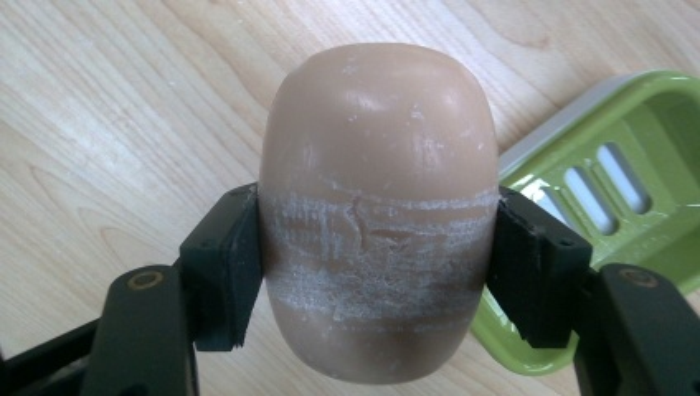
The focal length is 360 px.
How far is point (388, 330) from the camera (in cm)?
8.4
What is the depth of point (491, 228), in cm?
8.6
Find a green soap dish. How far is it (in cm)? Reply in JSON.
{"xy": [603, 165], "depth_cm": 16.5}
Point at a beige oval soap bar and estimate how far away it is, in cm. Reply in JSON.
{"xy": [380, 193], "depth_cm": 7.3}
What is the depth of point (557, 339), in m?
0.07
